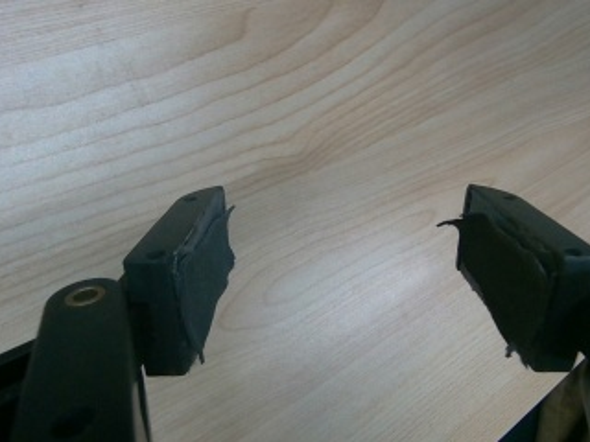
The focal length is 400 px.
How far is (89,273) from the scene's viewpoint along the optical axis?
16.1cm

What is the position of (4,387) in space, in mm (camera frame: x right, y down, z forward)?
(-47, 27, 67)

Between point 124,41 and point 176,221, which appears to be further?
point 124,41

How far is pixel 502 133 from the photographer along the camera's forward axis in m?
0.238

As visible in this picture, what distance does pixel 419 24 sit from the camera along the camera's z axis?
0.228 metres

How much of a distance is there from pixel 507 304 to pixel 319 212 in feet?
0.384

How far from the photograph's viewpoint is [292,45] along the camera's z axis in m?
0.201

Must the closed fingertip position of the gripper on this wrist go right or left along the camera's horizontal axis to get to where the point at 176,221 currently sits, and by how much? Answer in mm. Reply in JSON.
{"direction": "left", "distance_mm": 37}

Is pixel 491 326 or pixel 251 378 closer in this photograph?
pixel 251 378

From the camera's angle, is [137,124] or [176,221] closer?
[176,221]

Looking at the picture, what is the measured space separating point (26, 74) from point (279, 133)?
104mm

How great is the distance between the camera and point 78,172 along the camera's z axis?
164mm

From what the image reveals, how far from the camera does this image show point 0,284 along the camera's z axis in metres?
0.152

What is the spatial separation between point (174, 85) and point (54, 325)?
0.137 metres

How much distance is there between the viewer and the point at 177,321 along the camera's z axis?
0.077 m

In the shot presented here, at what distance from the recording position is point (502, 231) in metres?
0.086

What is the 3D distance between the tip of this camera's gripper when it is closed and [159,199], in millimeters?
94

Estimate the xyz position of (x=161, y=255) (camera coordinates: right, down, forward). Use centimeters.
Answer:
(-2.5, 0.6, 7.7)

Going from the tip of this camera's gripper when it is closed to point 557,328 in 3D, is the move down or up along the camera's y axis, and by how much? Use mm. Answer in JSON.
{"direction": "down", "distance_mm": 25}

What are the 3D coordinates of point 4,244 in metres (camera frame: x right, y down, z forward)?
(-0.108, 0.009, 0.154)

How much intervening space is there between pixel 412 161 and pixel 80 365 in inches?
7.46

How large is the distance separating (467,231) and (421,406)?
0.133m

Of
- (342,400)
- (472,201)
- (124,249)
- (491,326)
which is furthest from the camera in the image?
(491,326)

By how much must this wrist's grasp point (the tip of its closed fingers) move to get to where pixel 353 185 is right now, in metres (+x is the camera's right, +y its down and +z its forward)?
(0.019, -0.014, 0.094)

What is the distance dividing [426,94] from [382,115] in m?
0.034

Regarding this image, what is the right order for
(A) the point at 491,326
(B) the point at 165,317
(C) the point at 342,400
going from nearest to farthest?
(B) the point at 165,317, (C) the point at 342,400, (A) the point at 491,326

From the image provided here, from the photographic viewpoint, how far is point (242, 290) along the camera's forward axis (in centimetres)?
17.8
